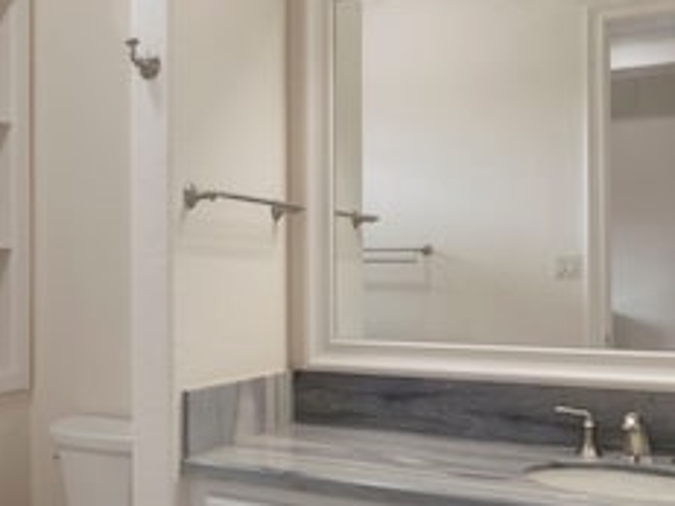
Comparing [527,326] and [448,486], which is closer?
[448,486]

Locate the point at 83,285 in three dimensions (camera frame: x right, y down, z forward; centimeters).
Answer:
(-81, 10, 258)

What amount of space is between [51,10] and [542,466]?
1990 millimetres

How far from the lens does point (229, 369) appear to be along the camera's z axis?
6.37ft

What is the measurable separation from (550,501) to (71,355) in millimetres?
1626

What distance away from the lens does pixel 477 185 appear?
2131 millimetres

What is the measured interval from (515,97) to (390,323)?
62 cm

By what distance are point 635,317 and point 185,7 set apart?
119cm

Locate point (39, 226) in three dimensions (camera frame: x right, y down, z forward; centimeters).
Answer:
(-98, -8, 263)

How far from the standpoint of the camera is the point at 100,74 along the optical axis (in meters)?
2.57

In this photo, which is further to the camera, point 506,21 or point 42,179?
point 42,179

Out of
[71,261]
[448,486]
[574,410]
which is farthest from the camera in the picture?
[71,261]

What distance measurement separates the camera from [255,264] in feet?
6.76

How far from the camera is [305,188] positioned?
7.20 ft

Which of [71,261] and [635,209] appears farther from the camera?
[71,261]

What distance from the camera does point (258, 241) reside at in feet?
6.82

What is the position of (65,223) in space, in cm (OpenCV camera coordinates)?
(-88, -9, 260)

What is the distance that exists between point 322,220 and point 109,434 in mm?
875

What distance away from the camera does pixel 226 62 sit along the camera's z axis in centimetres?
194

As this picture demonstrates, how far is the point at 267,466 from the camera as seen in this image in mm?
1698

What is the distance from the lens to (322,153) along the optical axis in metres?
2.20

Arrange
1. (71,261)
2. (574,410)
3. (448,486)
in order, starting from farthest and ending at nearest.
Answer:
(71,261) → (574,410) → (448,486)

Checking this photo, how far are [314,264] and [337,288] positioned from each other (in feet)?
0.28
